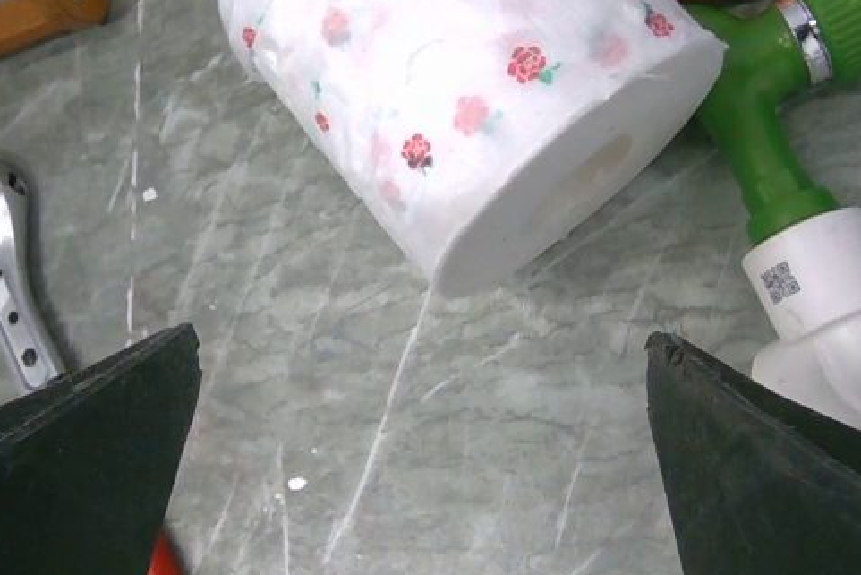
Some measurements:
Q1. Depth estimate for the green hose fitting, please.
A1. 9.0 inches

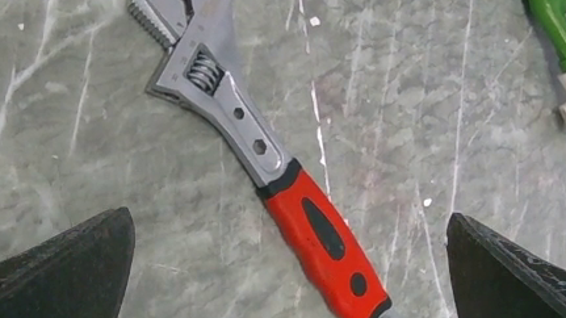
Q2. Depth estimate for the red handle, please.
A2. 12.1 inches

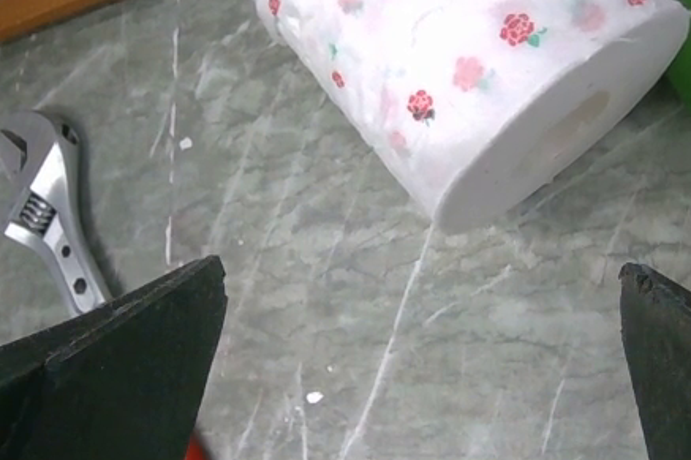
Q3. Depth estimate for the wrench, please.
A3. 14.2 inches

